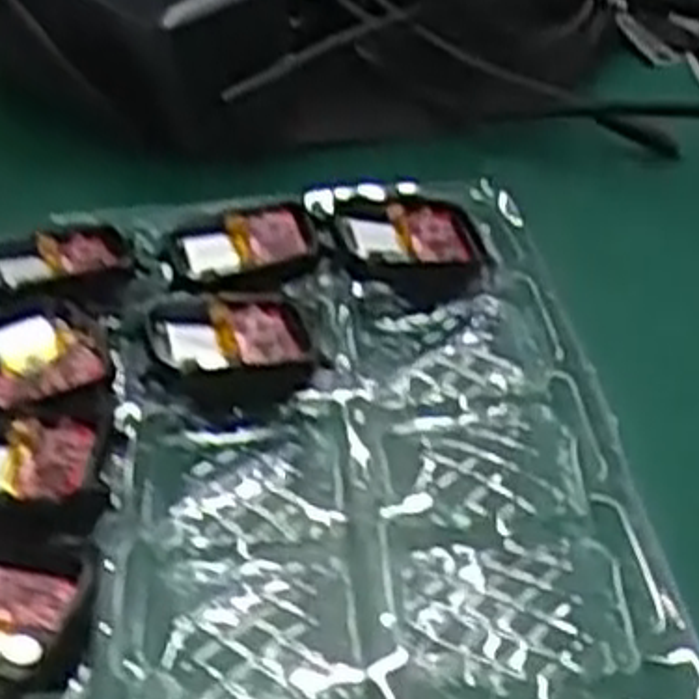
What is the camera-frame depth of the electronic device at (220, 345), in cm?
34.4
